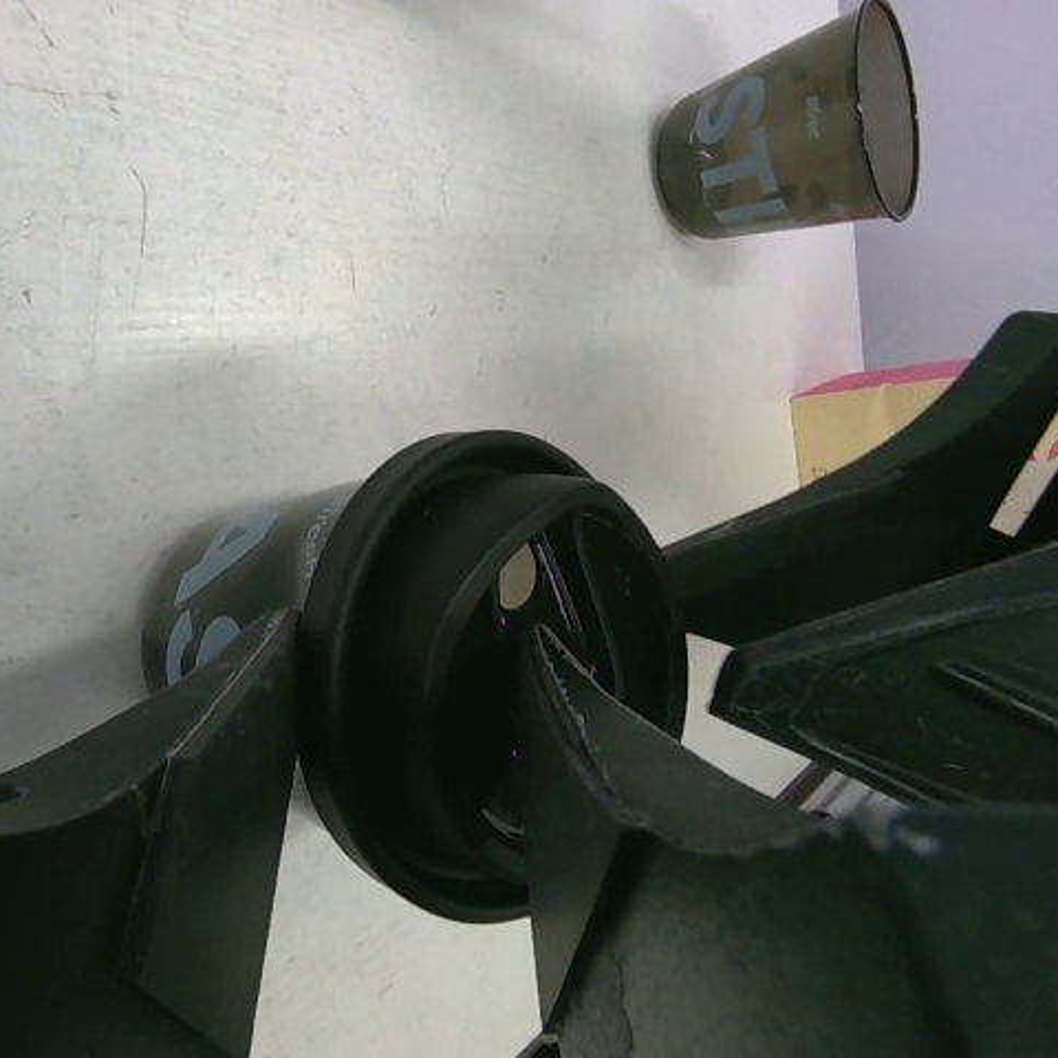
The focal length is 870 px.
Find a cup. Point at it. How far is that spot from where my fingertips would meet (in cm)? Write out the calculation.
Where the fingertips would meet: at (404, 638), depth: about 14.9 cm
Cup: at (803, 142), depth: about 34.5 cm
Forward = object depth - fingertip depth = 34.5 - 14.9 = 19.6 cm
Right of the fingertips: about 15.3 cm
Down from the fingertips: about -17.6 cm
Total distance = sqrt(forward^2 + right^2 + down^2) = sqrt(19.6^2 + 15.3^2 + (-17.6)^2) = 30.5 cm
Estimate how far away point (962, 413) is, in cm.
20.2
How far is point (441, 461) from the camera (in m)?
0.150
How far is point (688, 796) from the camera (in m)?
0.076
